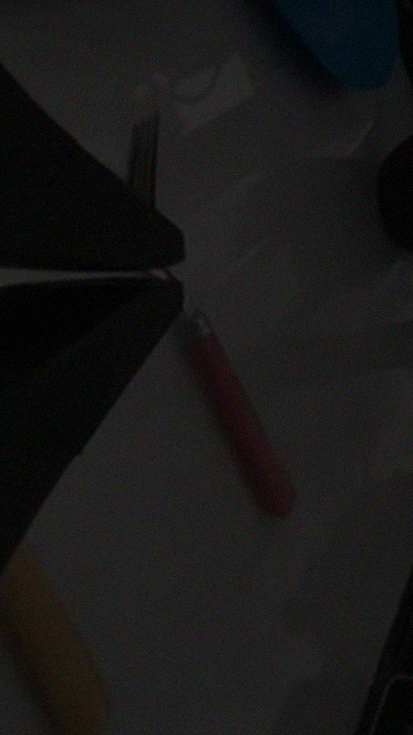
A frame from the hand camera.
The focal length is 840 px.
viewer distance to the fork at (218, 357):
337 mm
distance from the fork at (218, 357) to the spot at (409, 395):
195 mm
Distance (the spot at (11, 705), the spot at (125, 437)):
85 mm
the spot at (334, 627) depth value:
391 mm
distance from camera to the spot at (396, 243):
523 mm
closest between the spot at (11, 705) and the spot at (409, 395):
the spot at (11, 705)
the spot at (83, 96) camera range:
304 mm
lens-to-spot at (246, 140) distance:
392 mm
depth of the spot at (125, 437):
302 mm
